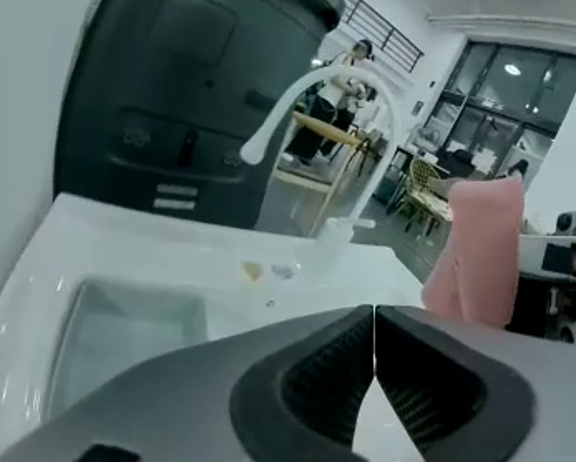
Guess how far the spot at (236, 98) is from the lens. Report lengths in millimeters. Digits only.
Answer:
561
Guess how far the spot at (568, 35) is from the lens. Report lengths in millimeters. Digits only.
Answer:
1858
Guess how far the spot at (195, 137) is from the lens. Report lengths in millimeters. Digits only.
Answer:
576
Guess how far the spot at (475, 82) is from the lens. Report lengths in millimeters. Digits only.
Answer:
4068
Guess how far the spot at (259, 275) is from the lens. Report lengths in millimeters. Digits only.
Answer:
446
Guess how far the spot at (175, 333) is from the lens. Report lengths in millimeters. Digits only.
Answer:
354
